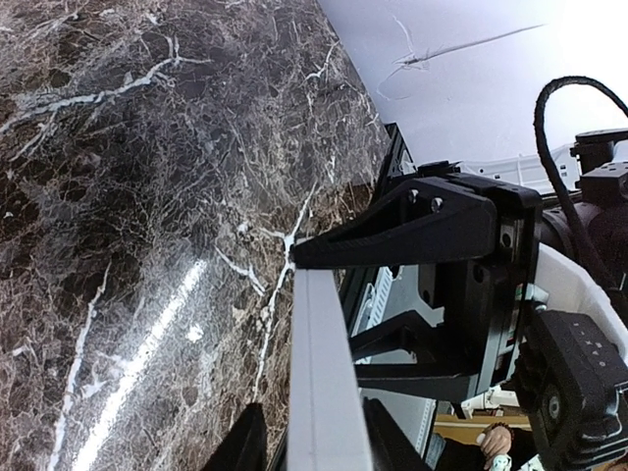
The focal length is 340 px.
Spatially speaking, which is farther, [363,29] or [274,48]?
[363,29]

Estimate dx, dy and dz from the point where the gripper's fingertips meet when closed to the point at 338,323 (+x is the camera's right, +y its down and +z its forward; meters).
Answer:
(0.007, -0.030, 0.000)

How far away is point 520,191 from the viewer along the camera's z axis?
11.6 centimetres

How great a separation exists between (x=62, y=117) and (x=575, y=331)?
0.291 m

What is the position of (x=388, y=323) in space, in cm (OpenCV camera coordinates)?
(4.7, 5.0, 18.6)

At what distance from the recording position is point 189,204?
26.5cm

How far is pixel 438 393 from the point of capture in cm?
14.0

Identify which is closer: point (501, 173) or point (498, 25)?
point (501, 173)

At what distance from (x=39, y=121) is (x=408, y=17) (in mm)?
623

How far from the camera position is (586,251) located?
0.129 metres

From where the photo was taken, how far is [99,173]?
20.2cm

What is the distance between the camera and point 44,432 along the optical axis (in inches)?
5.52

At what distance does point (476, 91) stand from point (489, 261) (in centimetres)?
62.4

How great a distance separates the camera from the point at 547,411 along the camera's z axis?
0.257ft

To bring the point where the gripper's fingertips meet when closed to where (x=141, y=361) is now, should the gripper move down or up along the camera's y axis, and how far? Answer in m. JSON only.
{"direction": "down", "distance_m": 0.035}

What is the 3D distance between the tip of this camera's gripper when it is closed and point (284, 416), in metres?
0.263

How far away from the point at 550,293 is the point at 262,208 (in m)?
0.270

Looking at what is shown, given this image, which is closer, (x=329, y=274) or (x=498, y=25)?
(x=329, y=274)

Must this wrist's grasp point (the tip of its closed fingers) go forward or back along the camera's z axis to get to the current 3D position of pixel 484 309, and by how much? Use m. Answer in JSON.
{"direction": "forward", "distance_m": 0.038}

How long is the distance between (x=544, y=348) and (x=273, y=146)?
0.327 meters

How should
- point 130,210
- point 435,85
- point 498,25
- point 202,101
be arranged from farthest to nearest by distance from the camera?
point 435,85 > point 498,25 > point 202,101 > point 130,210

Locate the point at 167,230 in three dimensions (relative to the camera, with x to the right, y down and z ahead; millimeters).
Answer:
(-107, -5, 244)

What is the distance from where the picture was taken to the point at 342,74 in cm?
54.1

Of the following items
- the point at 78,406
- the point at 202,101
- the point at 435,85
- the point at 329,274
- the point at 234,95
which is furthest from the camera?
the point at 435,85

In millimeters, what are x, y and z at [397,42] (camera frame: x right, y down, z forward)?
(182, -385, 575)

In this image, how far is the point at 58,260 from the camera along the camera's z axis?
17.2 cm

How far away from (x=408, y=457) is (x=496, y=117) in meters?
0.747
